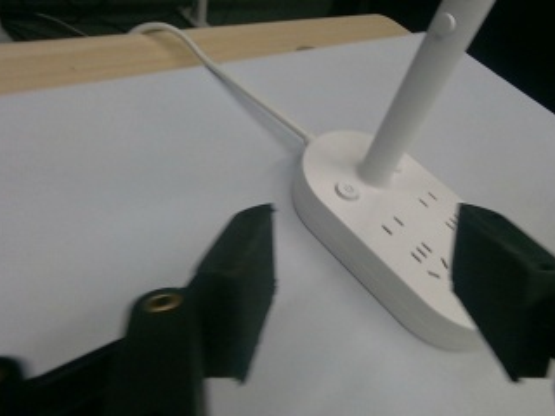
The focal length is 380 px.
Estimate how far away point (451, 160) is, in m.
0.365
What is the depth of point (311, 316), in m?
0.214
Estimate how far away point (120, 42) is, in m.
0.360
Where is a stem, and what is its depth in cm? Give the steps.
Location: (413, 96)
Opposite edges: (404, 76), (438, 96)
Size in the image = √((438 - 404)² + (96 - 76)²) = 39 px
Physical size ≈ 2.2 cm
Distance = focal length · physical size / size in the image = 380 · 2.2 / 39 = 21.4 cm
